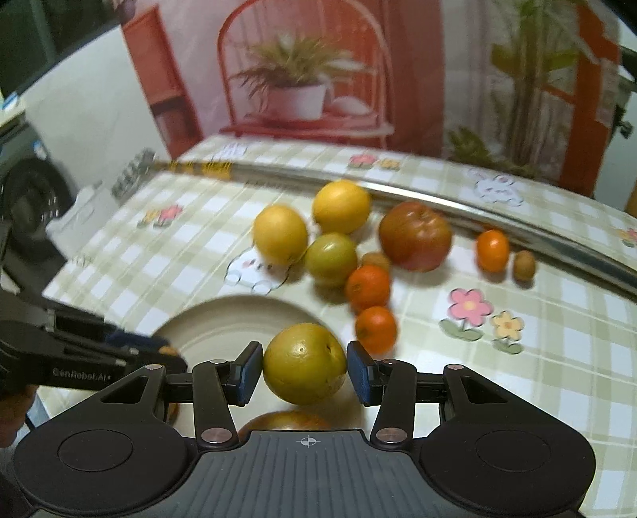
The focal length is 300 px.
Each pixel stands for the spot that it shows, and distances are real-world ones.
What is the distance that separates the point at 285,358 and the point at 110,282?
13.11 inches

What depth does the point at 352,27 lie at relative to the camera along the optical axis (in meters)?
0.43

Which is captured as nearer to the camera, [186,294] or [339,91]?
[186,294]

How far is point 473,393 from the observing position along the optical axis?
75 mm

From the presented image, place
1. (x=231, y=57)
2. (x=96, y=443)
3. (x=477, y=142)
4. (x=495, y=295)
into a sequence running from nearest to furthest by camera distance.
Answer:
(x=96, y=443)
(x=495, y=295)
(x=477, y=142)
(x=231, y=57)

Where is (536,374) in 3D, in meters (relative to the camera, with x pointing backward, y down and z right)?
(-0.178, 0.078, 0.186)

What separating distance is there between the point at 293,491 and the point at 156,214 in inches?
18.56

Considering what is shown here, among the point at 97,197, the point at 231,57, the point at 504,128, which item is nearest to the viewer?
the point at 504,128

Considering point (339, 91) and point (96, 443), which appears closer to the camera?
point (96, 443)

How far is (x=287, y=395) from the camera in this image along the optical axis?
12.9 centimetres

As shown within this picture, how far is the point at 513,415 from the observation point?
55 millimetres

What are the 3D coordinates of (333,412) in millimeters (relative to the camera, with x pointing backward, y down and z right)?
(-190, 93, 19)

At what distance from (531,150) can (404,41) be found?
34.0cm

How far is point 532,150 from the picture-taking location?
0.44 m

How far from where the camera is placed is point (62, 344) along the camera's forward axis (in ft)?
0.42

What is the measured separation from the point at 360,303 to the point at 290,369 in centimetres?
12.0

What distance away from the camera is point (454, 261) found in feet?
0.88

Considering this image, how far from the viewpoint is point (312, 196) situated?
374 mm

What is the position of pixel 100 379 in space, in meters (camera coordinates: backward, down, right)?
(-0.132, 0.058, -0.117)

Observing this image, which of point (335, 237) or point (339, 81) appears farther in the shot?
point (339, 81)

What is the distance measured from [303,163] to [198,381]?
0.42 metres

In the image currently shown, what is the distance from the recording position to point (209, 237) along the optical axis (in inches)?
14.09

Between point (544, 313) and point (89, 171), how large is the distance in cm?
171.4
